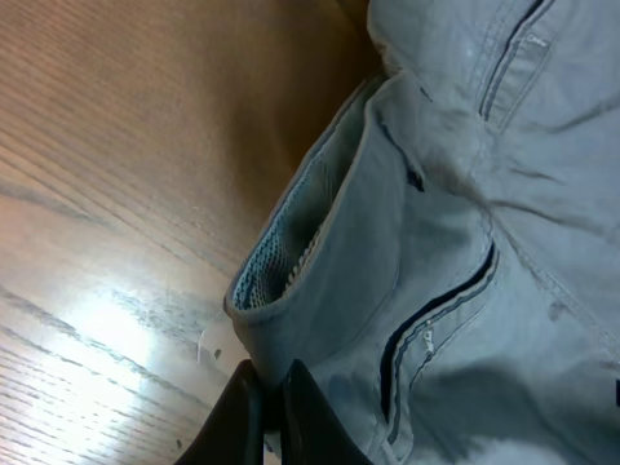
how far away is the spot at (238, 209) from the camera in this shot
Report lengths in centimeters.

26.7

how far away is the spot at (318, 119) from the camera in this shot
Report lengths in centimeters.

27.5

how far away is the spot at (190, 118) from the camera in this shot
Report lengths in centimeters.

25.3

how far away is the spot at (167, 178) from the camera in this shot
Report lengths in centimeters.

25.3

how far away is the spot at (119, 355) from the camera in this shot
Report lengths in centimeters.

25.5

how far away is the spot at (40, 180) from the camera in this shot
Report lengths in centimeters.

23.4

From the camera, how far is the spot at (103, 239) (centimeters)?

24.7

